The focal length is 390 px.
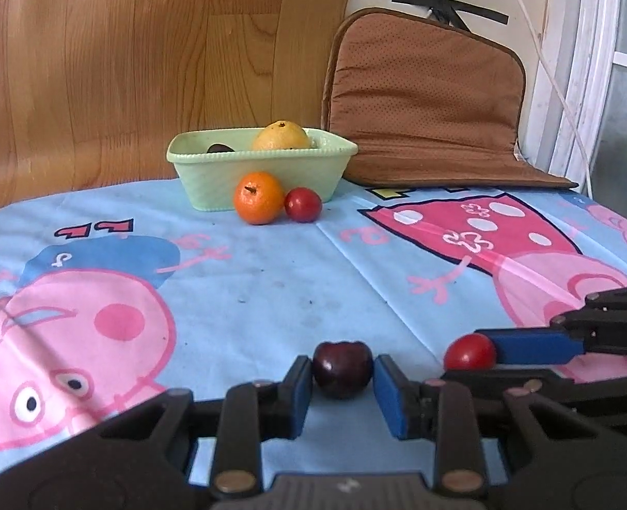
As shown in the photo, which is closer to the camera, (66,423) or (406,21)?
(66,423)

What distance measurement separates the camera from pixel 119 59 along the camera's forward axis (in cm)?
37.4

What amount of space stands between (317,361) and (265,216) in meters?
0.164

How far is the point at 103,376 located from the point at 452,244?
0.831 ft

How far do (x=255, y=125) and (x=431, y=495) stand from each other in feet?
1.628

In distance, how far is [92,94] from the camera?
1.263 ft

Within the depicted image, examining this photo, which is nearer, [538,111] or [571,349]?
[571,349]

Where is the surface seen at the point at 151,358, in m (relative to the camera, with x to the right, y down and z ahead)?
(-0.079, 0.049, 0.170)

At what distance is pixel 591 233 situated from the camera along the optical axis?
334 mm

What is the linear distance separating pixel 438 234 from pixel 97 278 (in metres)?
0.257

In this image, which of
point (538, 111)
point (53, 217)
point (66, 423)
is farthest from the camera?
point (538, 111)

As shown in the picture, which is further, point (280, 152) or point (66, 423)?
point (280, 152)

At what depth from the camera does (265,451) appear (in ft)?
0.432

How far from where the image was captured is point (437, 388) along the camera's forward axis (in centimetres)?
10.5

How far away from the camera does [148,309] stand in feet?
0.666

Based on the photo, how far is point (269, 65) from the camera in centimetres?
45.0

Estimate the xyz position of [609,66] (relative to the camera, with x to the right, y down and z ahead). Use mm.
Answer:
(474, -324, 437)

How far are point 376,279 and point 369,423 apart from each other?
0.359 feet

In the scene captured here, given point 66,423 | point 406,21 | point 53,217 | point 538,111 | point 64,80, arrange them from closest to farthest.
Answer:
point 66,423 < point 53,217 < point 64,80 < point 406,21 < point 538,111

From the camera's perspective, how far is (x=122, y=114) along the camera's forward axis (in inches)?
16.30

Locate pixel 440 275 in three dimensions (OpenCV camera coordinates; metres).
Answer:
(0.085, 0.013, 0.247)

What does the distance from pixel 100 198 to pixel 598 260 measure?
489 mm

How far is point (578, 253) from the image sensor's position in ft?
0.948
